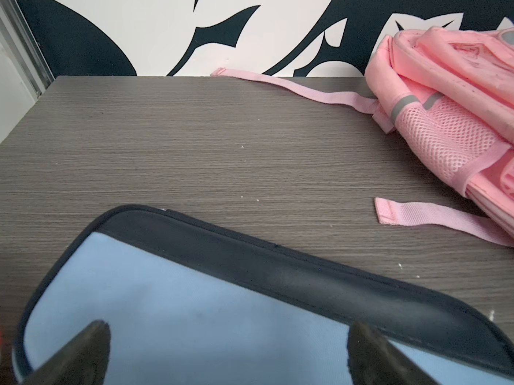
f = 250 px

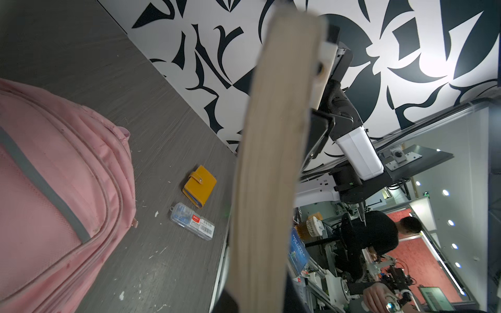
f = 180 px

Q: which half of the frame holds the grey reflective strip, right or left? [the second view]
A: left
